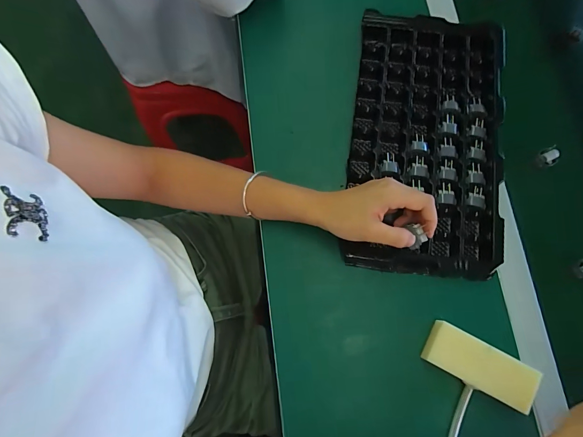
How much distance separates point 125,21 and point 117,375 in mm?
662

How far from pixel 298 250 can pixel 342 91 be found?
455mm

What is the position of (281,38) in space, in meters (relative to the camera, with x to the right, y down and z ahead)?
(-0.016, -0.351, 0.650)

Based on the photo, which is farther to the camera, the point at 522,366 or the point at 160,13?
the point at 160,13

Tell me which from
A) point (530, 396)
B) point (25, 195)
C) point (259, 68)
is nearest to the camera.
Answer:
point (25, 195)

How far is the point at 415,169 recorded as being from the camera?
0.417 metres

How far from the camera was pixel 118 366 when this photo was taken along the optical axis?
0.235m

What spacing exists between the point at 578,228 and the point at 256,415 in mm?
957

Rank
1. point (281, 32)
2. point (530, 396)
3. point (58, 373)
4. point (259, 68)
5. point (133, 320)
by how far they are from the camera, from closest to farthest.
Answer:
1. point (58, 373)
2. point (133, 320)
3. point (530, 396)
4. point (281, 32)
5. point (259, 68)

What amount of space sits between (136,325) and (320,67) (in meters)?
0.617

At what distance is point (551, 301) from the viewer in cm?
76.3

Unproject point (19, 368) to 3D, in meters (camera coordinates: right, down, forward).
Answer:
(-0.140, 0.078, 0.175)

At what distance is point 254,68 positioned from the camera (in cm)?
71.0

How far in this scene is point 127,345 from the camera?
0.815 ft

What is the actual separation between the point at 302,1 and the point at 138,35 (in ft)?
1.085

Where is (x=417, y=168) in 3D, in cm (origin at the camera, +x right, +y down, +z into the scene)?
(16.6, -6.5, 41.6)

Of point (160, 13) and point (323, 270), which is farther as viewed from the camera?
point (160, 13)

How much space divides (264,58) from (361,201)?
1.581 ft

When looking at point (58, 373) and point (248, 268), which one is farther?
point (248, 268)

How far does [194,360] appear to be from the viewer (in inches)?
14.82

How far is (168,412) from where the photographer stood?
0.271 metres

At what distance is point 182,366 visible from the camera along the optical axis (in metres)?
0.307

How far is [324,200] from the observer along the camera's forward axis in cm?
36.6
